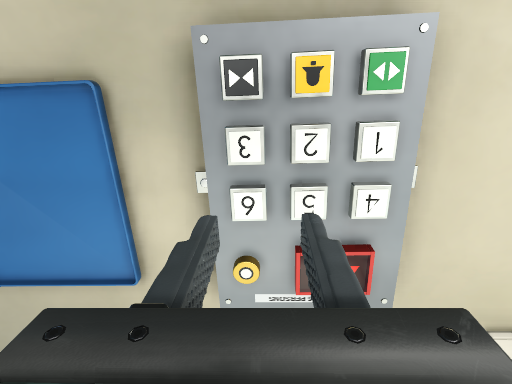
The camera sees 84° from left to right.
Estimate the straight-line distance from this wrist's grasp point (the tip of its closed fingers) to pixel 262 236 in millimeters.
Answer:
126

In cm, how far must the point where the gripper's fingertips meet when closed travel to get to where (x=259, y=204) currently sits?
9.9

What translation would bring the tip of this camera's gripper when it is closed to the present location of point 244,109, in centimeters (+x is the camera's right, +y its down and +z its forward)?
(-1.2, -9.3, 8.1)

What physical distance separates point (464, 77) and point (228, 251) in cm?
27.7

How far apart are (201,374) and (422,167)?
301 mm

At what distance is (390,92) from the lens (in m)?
0.225

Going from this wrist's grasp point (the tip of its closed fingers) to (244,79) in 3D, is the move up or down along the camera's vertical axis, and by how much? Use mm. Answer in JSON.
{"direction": "up", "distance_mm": 111}

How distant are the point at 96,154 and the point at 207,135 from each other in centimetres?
13.0

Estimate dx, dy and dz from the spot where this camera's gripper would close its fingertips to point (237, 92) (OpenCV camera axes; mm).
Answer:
(-17, -102, 65)

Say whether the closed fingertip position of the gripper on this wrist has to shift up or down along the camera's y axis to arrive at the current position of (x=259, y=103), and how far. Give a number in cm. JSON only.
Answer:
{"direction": "up", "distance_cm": 9.7}

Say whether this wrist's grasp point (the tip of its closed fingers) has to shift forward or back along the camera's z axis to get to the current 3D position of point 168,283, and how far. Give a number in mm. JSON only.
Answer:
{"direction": "back", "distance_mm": 59}

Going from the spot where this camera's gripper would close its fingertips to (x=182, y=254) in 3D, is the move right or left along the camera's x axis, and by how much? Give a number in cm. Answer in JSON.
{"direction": "left", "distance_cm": 3.4}

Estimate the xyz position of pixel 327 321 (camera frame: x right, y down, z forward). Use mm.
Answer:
(17, 31, 68)

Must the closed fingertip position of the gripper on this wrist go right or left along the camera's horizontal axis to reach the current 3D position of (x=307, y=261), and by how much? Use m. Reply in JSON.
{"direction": "right", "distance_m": 0.022}

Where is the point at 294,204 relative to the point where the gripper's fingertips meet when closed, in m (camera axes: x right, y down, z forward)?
(0.033, -0.010, 0.098)

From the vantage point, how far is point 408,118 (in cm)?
24.1

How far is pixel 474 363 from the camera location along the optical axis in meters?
0.057

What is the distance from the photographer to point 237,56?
0.220 m

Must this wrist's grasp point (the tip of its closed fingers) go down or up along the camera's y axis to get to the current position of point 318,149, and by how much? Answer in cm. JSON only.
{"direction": "up", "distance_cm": 5.8}

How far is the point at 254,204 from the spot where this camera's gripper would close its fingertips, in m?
0.099
